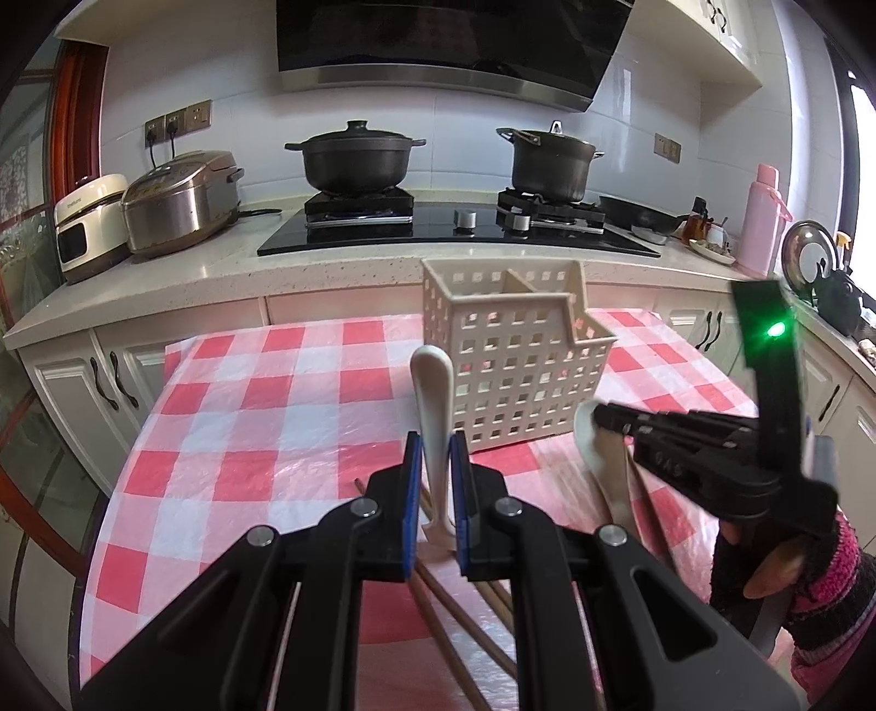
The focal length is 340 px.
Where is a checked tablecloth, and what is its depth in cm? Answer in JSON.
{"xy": [262, 438], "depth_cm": 28.2}
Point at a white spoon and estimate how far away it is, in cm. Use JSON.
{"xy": [431, 383], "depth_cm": 10.3}
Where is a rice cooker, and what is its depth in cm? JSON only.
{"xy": [180, 203], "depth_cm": 48.0}
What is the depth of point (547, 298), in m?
0.207
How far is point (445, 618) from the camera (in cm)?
16.4
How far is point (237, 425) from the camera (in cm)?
29.3
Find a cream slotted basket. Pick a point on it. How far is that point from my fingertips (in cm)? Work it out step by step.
Where the fingertips would meet: pixel (436, 448), depth: about 13.1 cm
Cream slotted basket: pixel (514, 372), depth: about 23.7 cm
Ahead = object depth - fingertip depth = 23.7 - 13.1 = 10.6 cm
Right of the fingertips: about 5.6 cm
Down from the fingertips: about -2.6 cm
Total distance = sqrt(ahead^2 + right^2 + down^2) = sqrt(10.6^2 + 5.6^2 + (-2.6)^2) = 12.3 cm
